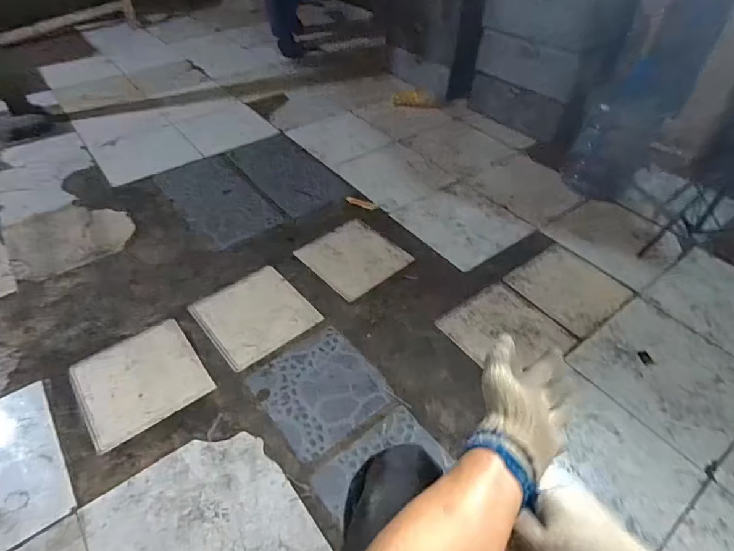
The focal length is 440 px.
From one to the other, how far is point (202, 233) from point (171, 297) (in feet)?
1.01

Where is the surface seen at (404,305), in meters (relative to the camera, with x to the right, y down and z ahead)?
(0.117, 0.093, 1.396)

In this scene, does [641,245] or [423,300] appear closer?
[423,300]

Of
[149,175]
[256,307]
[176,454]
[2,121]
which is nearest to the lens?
[176,454]

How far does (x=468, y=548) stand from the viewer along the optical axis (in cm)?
35.4

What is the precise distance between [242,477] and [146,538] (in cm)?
22.1

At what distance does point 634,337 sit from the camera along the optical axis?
1.32 metres

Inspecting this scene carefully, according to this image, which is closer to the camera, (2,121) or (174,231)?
(174,231)

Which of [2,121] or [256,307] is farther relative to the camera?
[2,121]

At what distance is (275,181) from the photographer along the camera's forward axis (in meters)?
1.85

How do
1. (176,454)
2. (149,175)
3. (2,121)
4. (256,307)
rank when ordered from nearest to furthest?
(176,454)
(256,307)
(149,175)
(2,121)

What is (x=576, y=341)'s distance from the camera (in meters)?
1.31

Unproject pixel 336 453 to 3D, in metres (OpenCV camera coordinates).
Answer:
(-0.073, 0.423, 1.060)

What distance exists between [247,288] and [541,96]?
5.581 ft

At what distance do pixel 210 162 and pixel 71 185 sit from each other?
572mm

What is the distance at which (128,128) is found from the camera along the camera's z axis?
226.8 centimetres

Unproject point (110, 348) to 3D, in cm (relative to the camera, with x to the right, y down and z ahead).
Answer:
(-73.7, 21.0, 125.5)

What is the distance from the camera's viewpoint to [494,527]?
1.265 ft

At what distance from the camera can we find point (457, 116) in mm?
2439

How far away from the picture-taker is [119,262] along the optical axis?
1523mm

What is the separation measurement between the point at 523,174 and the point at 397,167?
0.54 meters

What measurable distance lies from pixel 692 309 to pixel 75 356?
6.158 ft

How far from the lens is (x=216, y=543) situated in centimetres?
91.8
